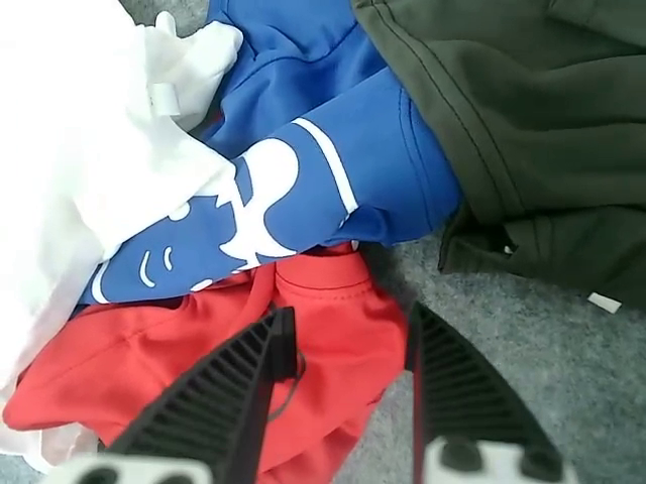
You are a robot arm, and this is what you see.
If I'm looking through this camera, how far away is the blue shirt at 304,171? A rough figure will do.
19cm
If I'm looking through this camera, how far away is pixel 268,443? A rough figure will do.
22cm
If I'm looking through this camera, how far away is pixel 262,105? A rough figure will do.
22cm
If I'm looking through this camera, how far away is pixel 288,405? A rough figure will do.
21cm
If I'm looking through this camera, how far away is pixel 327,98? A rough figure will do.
23cm
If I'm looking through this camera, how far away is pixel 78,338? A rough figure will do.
21cm
